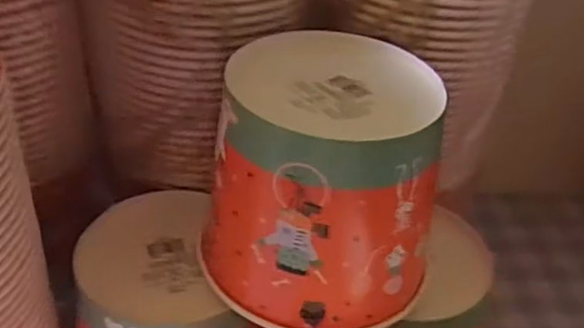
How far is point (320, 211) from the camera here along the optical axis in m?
0.33

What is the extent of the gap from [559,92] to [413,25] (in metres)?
0.46

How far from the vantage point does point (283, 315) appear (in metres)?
0.37

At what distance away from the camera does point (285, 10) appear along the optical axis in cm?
42.5

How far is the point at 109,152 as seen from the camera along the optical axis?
19.52 inches

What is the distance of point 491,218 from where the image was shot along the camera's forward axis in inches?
27.76

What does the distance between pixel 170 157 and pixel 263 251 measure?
14.6 cm

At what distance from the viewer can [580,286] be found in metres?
0.62

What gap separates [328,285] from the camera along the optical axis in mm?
360

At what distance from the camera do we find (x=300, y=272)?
0.36 m

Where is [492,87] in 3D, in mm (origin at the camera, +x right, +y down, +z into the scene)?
(155, -58, 471)

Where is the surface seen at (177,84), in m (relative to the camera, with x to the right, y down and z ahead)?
(-0.080, -0.056, 0.432)

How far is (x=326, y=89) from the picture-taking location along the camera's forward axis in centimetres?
37.2

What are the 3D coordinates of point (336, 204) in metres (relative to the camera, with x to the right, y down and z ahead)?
(0.024, 0.022, 0.333)

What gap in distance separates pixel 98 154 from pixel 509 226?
17.89 inches
